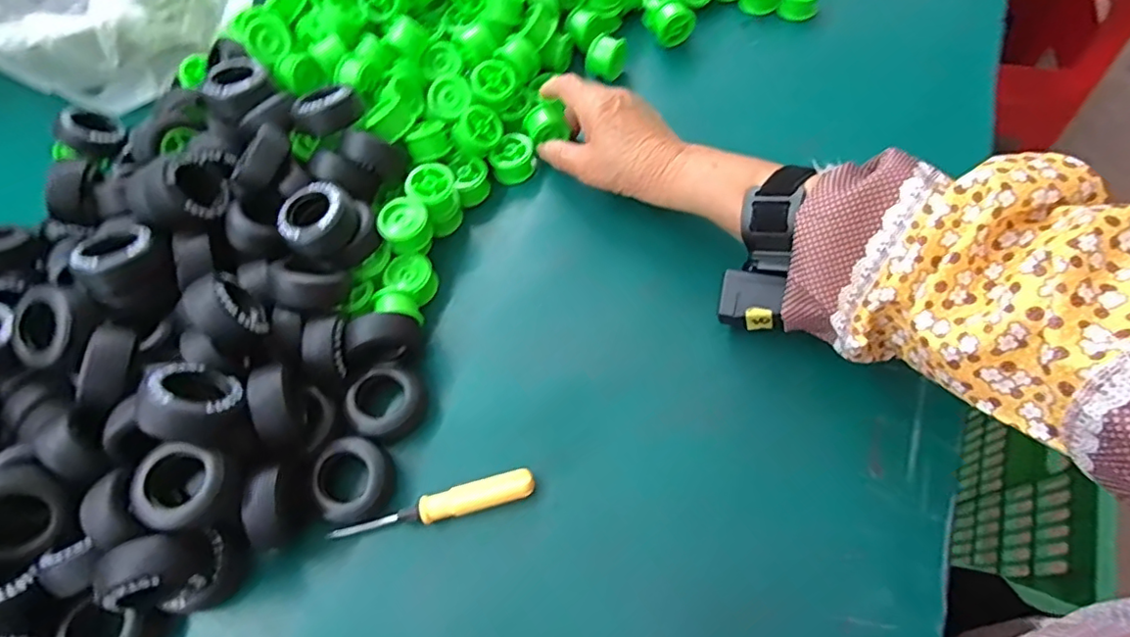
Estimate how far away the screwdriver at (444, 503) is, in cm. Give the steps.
Opposite edges: (327, 537), (534, 480)
Actual span parallel to the image plane ≈ 12.9 cm
Span in the image = √((534 - 327)² + (537 - 480)²) = 215 px
Focal length ≈ 570 px
Distance = focal length × actual span / span in the image = 570 × 12.9 / 215 = 34.2 cm
